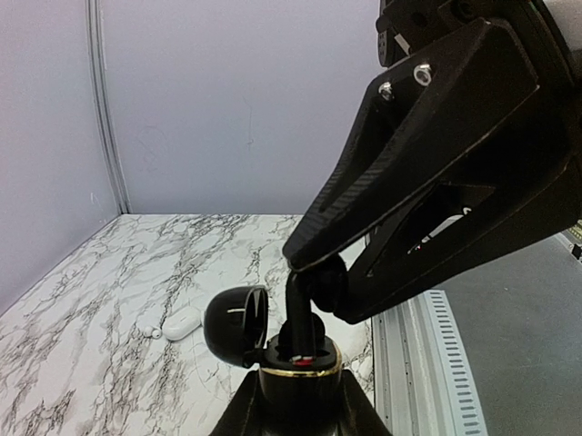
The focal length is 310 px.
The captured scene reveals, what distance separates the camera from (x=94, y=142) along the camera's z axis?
734 mm

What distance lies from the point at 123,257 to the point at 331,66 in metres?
0.64

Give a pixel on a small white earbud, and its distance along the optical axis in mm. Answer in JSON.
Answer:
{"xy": [155, 333], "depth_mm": 403}

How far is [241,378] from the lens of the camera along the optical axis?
34.0cm

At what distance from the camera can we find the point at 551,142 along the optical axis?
0.199ft

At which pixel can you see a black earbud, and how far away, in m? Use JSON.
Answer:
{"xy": [300, 322], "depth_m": 0.074}

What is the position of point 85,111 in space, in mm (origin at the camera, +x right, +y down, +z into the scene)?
(-593, -318, 685)

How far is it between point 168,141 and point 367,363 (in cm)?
72.9

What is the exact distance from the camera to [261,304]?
0.08 m

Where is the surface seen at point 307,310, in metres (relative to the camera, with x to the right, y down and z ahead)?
(0.003, 0.022, 0.076)

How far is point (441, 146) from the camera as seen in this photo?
0.06m

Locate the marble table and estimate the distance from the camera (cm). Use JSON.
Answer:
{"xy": [110, 273], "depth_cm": 55.3}

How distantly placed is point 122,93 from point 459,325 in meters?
0.96

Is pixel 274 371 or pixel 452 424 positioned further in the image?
pixel 452 424

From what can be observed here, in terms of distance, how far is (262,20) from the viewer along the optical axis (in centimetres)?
60.1

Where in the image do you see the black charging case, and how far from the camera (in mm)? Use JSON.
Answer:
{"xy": [299, 380], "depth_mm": 67}

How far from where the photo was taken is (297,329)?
0.242ft

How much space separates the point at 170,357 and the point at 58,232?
1.731 ft

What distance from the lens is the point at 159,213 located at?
2.878 ft

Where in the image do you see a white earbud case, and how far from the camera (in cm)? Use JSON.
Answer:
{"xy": [180, 322], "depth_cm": 40.0}

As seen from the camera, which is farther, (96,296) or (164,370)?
(96,296)

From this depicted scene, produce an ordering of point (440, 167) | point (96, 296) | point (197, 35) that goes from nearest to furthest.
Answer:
point (440, 167) < point (96, 296) < point (197, 35)
